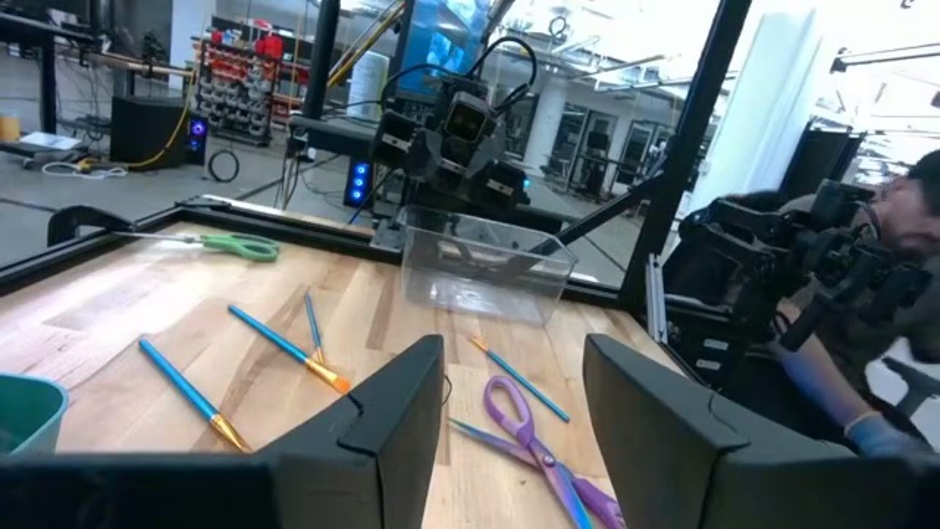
gripper pushed 10 centimeters where it points... still short of the purple-handled scissors at pixel (576, 491)? Write 1 for yes and 0 for no.
1
Right or left: which way to slide the gripper toward the purple-handled scissors at pixel (576, 491)?
Right.
To line the tool tip up with the purple-handled scissors at pixel (576, 491), do you move up or down in the image?
Down.
